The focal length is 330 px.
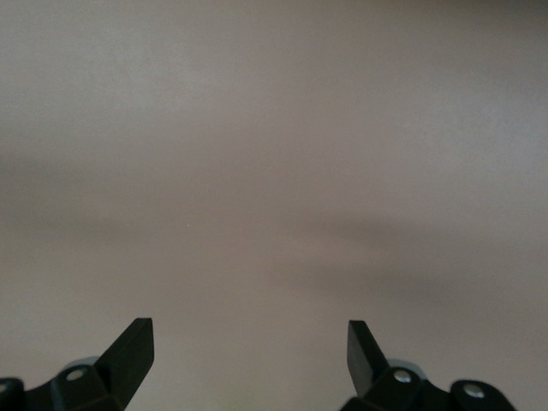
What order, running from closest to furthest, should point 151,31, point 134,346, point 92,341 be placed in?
1. point 134,346
2. point 151,31
3. point 92,341

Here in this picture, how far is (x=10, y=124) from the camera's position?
0.499m

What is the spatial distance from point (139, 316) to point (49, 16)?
0.478 m

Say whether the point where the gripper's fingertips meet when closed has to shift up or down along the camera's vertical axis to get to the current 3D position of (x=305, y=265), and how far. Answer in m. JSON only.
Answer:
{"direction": "down", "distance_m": 0.036}

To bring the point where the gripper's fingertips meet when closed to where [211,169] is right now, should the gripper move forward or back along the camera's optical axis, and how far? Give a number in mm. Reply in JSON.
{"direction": "forward", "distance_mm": 350}

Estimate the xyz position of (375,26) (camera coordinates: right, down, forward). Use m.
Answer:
(0.142, -0.259, 0.471)

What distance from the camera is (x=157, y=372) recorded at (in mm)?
589

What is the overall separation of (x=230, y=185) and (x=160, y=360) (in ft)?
1.117

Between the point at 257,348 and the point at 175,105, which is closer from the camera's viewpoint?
the point at 175,105

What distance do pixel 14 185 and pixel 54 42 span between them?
22.8 centimetres

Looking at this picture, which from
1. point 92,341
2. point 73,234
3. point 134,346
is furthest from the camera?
point 92,341

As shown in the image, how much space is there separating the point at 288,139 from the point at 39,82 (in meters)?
0.378

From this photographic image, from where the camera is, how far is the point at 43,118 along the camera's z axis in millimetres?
497

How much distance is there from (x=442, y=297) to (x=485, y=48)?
0.394 metres

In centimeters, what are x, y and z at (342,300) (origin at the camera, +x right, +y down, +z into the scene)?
(11.1, 15.9, 56.0)

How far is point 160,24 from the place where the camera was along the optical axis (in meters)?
0.470

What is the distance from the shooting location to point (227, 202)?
0.524 metres

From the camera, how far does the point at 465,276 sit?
1.807 feet

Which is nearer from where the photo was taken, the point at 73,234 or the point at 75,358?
the point at 73,234

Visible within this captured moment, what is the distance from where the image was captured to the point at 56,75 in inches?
19.06

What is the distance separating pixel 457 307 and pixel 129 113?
2.034 ft

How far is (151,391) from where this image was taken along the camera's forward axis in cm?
59.8

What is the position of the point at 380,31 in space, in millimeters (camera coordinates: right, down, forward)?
(150, -252, 472)

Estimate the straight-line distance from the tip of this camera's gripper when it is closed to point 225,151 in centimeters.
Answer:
37.9

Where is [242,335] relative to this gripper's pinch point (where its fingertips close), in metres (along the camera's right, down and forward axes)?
(-0.047, 0.163, 0.410)

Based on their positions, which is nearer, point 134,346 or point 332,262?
point 134,346

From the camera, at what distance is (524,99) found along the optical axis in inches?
19.36
